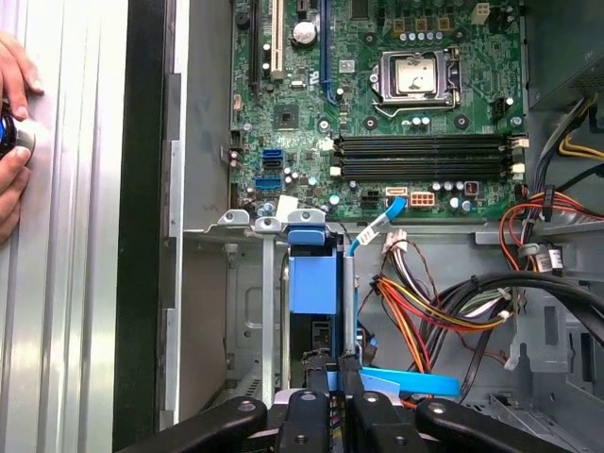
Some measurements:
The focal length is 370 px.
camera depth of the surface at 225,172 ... 31.5 centimetres
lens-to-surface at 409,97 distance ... 31.2 centimetres
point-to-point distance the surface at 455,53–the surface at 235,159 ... 20.7 centimetres
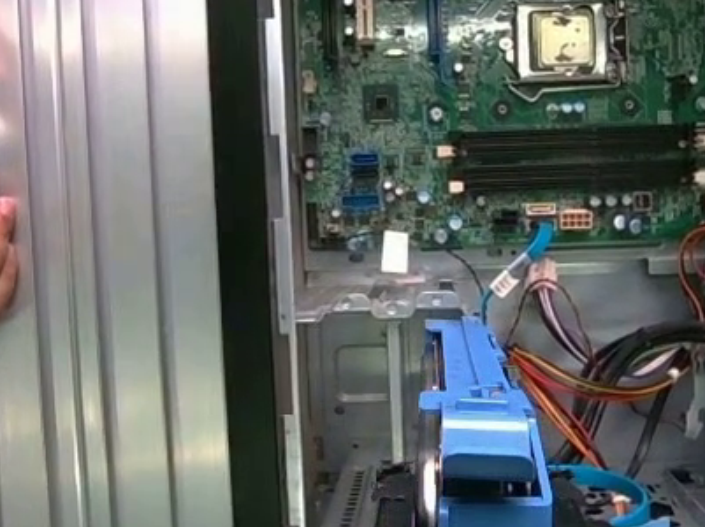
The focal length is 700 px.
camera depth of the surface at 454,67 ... 40.0 centimetres
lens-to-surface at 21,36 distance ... 44.7 centimetres
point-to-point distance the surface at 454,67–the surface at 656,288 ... 18.0 centimetres
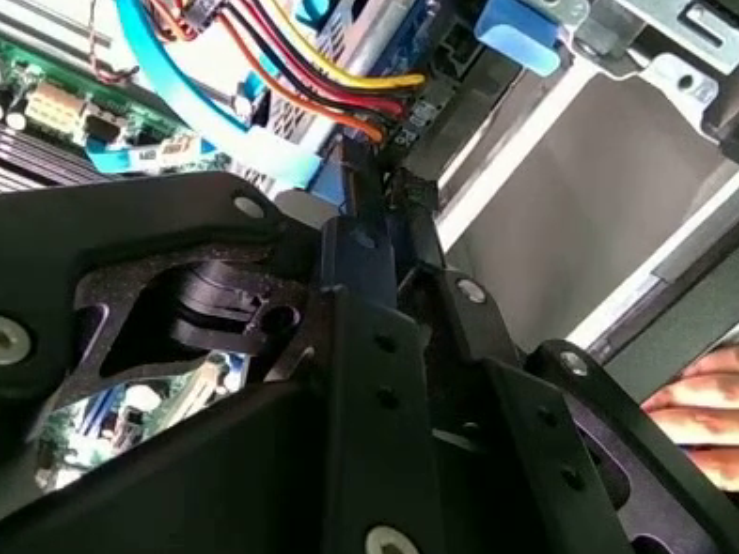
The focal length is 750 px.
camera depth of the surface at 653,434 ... 11.3 centimetres
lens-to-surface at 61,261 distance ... 8.0 centimetres
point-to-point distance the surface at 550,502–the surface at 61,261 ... 5.9 centimetres
